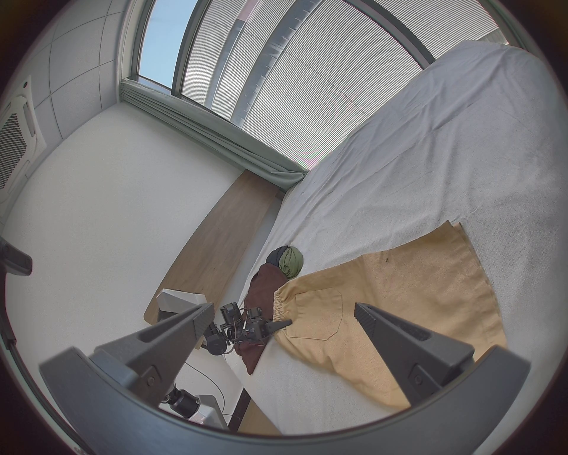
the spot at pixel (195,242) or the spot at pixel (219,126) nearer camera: The spot at pixel (195,242)
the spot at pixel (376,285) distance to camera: 0.233 m
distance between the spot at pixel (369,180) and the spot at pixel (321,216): 0.240 m
